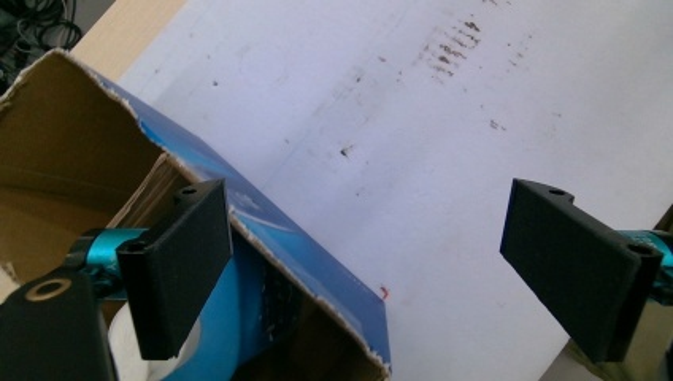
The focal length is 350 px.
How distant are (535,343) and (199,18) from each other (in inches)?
18.16

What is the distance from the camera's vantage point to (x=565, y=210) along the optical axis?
8.3 centimetres

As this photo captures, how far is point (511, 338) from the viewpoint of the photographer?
0.30 meters

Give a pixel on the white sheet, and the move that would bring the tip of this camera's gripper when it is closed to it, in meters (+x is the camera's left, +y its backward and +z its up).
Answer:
(445, 159), offset (-0.094, -0.214, 0.037)

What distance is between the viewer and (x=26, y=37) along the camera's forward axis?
115.6 cm

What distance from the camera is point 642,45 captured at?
33.4 cm

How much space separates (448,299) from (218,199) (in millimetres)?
264

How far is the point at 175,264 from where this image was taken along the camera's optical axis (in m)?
0.07

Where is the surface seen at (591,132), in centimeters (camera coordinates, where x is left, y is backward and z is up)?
(-24.0, -32.3, 5.5)

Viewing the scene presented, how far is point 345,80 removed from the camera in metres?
0.35

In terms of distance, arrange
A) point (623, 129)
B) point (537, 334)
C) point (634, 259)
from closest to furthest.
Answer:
point (634, 259) → point (537, 334) → point (623, 129)

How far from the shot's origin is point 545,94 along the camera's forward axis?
332 millimetres

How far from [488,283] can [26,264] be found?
1.081ft

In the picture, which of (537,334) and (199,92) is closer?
(537,334)

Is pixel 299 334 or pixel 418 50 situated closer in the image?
pixel 299 334

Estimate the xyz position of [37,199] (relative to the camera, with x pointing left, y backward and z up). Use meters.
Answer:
(0.207, -0.236, -0.006)

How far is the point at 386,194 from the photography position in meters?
0.33

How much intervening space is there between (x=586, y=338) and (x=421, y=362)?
0.25m
